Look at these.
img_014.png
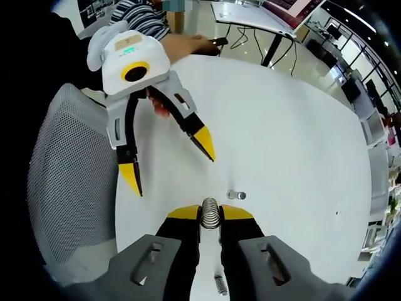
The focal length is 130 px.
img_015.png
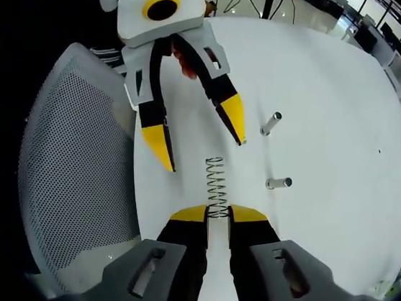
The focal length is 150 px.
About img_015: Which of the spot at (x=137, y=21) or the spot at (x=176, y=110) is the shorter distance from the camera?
spot at (x=137, y=21)

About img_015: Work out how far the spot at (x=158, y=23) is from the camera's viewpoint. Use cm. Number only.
8.4

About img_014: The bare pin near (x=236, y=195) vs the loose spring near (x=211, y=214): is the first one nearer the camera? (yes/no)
no

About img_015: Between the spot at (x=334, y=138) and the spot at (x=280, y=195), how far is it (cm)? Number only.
17.1

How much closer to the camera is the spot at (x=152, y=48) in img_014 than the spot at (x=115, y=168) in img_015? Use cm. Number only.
14.8

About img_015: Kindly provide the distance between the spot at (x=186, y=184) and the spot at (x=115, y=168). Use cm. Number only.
12.4

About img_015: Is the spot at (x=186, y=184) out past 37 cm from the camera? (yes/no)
no

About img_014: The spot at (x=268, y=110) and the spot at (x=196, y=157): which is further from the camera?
spot at (x=268, y=110)

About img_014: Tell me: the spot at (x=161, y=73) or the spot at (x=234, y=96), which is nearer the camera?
spot at (x=161, y=73)

